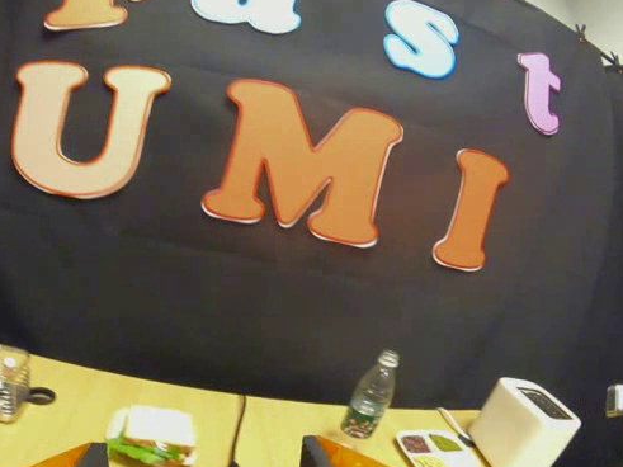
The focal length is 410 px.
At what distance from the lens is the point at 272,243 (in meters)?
0.760

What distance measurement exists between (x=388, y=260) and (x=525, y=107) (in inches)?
22.44

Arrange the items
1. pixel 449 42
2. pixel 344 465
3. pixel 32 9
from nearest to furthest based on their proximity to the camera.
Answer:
1. pixel 344 465
2. pixel 32 9
3. pixel 449 42

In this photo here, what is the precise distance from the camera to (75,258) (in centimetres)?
68.4

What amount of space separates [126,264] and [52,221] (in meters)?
0.178

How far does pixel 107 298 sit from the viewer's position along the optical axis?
0.713 m

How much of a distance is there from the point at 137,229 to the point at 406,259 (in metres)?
0.541

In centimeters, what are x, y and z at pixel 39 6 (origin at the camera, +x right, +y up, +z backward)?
(-48.9, 54.8, -56.3)

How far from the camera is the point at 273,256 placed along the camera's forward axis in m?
0.766

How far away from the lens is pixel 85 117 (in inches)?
25.00

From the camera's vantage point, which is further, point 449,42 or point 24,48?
point 449,42

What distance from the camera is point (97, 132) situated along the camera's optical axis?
0.647 meters

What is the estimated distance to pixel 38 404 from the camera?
1.600ft

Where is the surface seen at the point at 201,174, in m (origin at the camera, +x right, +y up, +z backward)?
(-0.195, 0.124, -0.708)

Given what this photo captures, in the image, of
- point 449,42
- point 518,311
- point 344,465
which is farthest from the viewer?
point 518,311

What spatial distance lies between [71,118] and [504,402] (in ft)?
3.426

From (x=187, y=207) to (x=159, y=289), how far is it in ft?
0.628

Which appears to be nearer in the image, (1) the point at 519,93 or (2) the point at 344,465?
(2) the point at 344,465

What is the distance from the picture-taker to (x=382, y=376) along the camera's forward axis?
0.633 m

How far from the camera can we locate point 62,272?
2.239 feet

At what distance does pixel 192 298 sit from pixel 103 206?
26.6 centimetres

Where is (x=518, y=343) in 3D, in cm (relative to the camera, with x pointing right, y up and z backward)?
(58.3, -30.8, -97.3)

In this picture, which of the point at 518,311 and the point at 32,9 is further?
the point at 518,311
